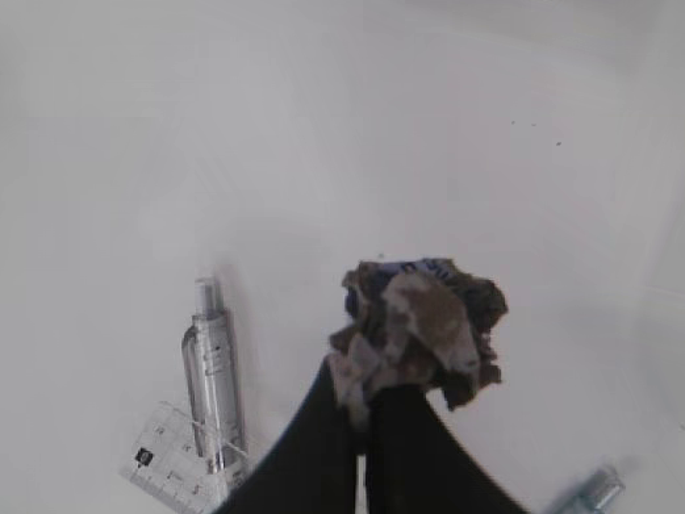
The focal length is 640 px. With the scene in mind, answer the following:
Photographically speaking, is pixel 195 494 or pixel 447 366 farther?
pixel 195 494

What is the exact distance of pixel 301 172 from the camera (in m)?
0.21

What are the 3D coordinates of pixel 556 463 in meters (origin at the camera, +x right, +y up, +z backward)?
(0.071, -0.068, -0.214)

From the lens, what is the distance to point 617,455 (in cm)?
21.1

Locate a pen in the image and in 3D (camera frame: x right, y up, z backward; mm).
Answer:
[212, 368], at (-42, -36, -214)

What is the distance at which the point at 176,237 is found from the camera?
0.22 m

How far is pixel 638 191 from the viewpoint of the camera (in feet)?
0.65

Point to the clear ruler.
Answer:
(178, 469)

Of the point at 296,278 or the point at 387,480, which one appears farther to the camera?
the point at 296,278

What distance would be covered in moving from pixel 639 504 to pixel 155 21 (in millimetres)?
222

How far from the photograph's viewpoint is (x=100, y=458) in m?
0.23

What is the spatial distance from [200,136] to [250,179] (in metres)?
0.02

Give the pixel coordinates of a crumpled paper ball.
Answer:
(418, 324)

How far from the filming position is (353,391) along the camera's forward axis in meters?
0.10

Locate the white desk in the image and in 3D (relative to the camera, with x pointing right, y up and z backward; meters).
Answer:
(100, 107), at (-0.079, 0.049, -0.215)

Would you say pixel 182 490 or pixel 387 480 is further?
pixel 182 490

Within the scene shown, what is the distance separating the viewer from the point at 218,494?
219 mm

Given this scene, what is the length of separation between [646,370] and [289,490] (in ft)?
0.54

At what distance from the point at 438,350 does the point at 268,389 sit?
0.432ft

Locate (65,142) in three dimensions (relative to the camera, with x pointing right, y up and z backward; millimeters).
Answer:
(-92, 38, -218)

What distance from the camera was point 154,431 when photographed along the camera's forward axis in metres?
0.23
